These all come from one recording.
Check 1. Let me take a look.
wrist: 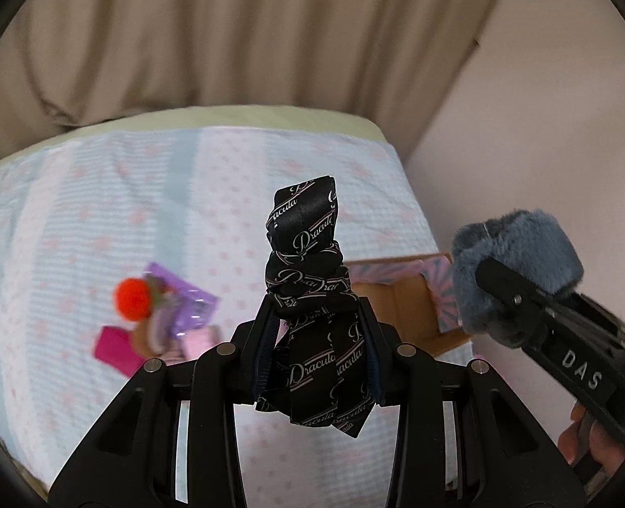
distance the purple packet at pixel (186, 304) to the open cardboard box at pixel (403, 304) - 398 millimeters
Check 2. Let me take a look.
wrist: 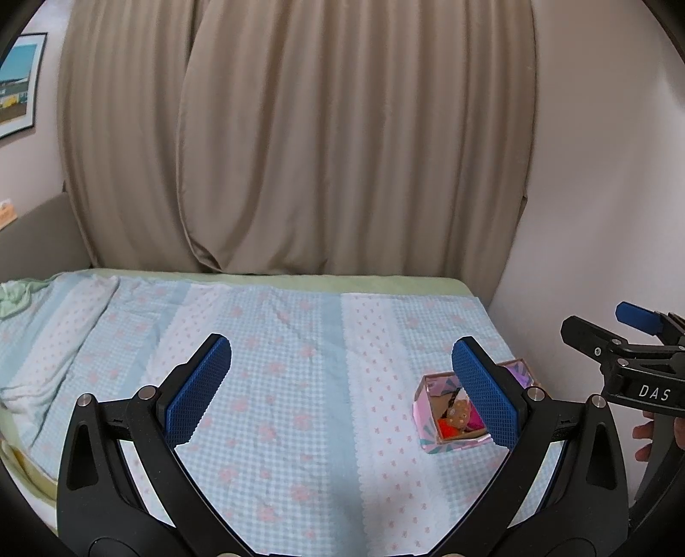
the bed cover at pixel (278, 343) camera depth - 760 millimeters
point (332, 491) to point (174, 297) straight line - 876 millimeters
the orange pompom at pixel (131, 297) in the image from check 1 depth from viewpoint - 335 millimeters
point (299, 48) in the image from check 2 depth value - 582 millimeters
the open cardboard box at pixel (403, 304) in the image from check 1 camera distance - 460 millimeters
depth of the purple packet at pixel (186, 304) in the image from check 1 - 387 millimeters
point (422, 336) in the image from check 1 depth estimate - 436 millimeters
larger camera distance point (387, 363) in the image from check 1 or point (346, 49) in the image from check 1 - Point (346, 49) in the image from check 1
